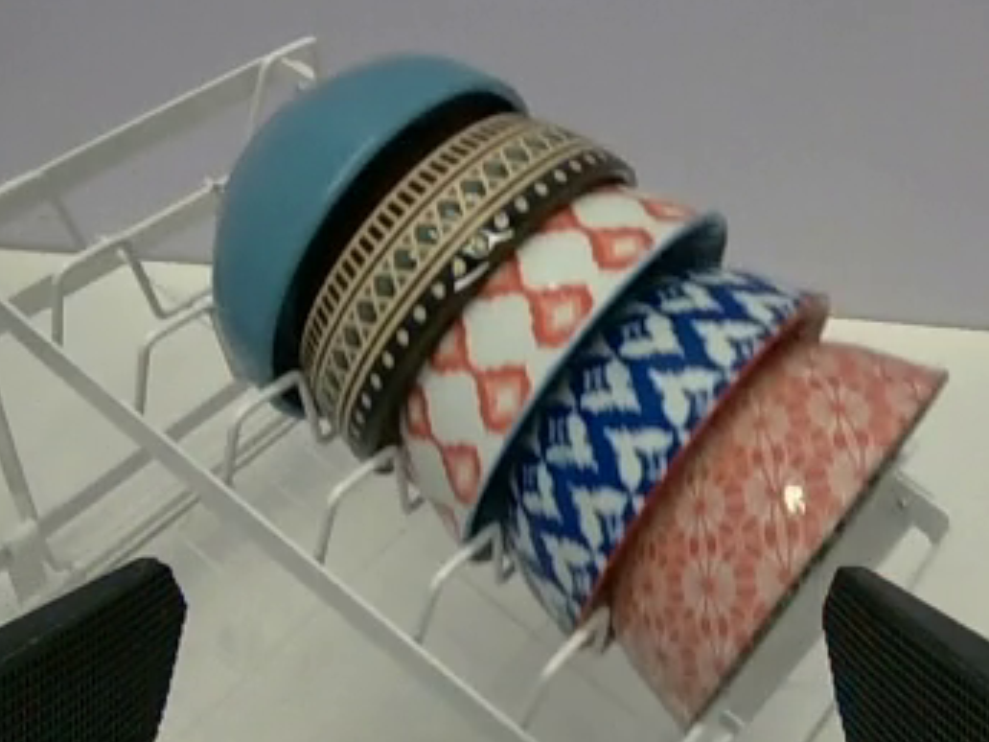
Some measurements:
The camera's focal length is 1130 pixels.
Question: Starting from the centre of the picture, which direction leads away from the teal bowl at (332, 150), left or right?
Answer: Right.

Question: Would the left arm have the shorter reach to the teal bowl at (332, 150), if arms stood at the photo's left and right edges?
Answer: Yes.

